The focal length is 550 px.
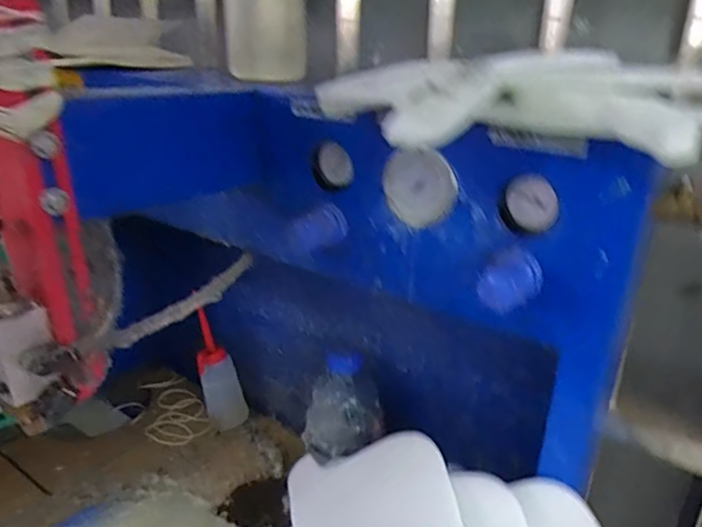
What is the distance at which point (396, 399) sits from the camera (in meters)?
0.611

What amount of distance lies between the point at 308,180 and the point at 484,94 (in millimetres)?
271

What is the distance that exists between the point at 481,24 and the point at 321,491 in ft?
1.506

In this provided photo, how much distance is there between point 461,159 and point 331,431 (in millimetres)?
341

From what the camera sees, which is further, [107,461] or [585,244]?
[107,461]

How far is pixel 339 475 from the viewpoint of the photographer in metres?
0.465

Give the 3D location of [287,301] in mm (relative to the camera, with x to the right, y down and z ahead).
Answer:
(-79, 48, 692)

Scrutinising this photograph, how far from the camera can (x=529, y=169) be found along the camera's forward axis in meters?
0.362

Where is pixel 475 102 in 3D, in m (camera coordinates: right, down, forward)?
(0.066, -0.085, 0.290)

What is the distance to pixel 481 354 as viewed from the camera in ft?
1.785

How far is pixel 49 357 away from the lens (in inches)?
14.36

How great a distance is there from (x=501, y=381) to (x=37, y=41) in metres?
0.460

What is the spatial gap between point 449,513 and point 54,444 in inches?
21.57

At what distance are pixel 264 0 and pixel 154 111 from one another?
0.220m

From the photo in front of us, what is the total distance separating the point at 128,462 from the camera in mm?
672

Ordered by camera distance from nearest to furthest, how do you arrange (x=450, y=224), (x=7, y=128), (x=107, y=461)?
(x=7, y=128), (x=450, y=224), (x=107, y=461)

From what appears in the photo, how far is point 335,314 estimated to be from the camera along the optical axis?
63.1 cm

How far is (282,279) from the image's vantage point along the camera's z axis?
662mm

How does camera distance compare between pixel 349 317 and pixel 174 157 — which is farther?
pixel 349 317

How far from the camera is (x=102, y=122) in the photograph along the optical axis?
368 millimetres

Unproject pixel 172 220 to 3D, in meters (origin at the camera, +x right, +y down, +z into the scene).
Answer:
(-0.159, -0.038, 0.498)

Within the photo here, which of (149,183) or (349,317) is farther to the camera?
(349,317)

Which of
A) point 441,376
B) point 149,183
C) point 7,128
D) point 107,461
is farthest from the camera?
point 107,461
